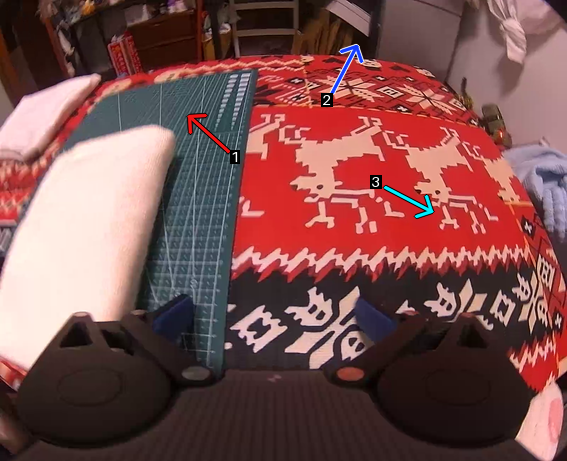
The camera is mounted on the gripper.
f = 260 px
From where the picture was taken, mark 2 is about 125.7 cm away.
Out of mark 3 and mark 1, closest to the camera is mark 3.
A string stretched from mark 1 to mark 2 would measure 152.4 cm.
